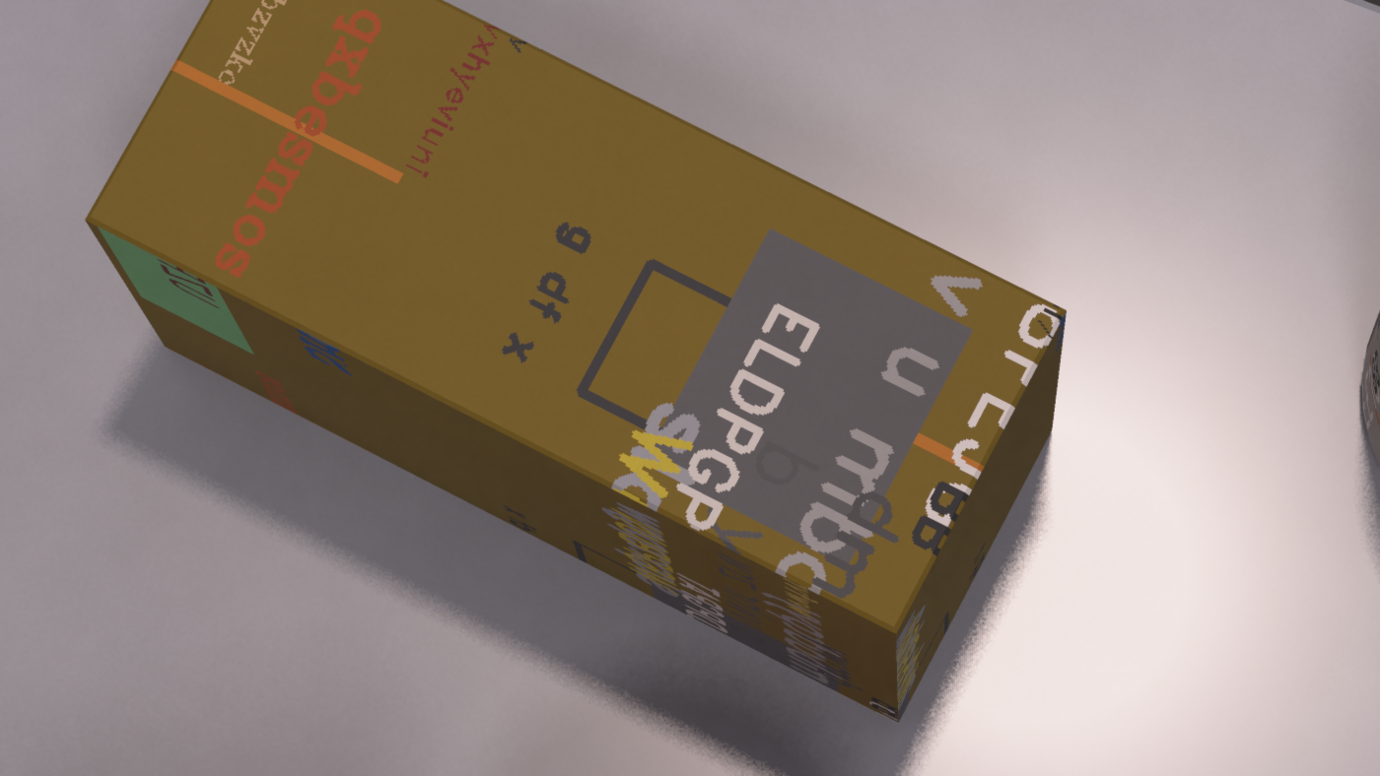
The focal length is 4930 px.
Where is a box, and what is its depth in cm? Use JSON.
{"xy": [589, 322], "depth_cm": 83.9}
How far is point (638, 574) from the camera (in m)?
0.91
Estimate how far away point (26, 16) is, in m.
0.95
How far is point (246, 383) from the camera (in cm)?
92.9
